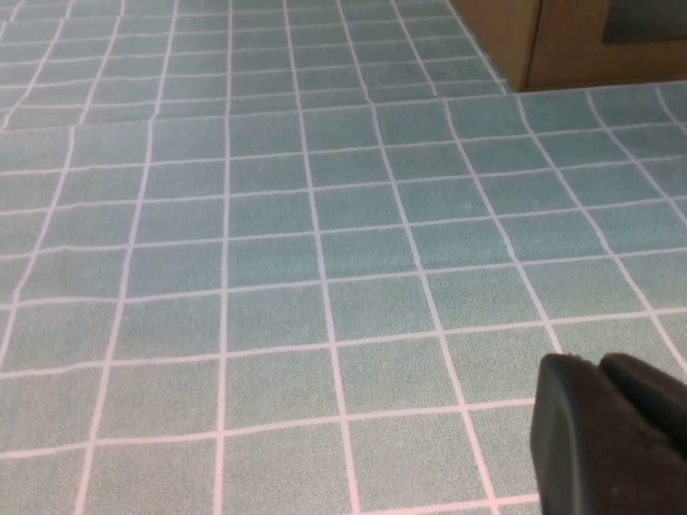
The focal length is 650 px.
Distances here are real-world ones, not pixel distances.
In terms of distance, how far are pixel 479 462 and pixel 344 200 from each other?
0.161 meters

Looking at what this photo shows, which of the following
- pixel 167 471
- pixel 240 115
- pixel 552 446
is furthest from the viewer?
pixel 240 115

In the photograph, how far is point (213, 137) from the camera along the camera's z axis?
15.27 inches

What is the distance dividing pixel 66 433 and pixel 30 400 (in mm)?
23

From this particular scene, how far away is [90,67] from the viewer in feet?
1.517

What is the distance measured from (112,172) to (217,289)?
0.119 metres

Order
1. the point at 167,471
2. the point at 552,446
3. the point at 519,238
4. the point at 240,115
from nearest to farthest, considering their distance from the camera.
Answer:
the point at 552,446
the point at 167,471
the point at 519,238
the point at 240,115

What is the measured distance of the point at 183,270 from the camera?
0.300 meters

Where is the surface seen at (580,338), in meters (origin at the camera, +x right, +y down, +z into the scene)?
(0.094, 0.030, 0.264)

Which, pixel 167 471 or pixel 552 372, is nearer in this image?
pixel 552 372

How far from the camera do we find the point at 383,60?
0.462 m

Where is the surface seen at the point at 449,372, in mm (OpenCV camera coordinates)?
(40, 42, 251)

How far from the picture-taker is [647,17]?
1.322 ft

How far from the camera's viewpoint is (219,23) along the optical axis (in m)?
0.520

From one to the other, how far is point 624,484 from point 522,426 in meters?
0.164

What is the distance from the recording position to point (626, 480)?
77 millimetres

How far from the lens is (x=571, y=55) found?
41.0cm

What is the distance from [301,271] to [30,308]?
0.384 feet

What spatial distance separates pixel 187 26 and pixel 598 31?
0.999ft

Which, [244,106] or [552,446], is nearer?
[552,446]

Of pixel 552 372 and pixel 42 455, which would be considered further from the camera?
pixel 42 455

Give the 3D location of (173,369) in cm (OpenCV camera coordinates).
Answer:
(-6.7, 4.1, 25.6)

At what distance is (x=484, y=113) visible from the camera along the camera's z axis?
1.317 feet
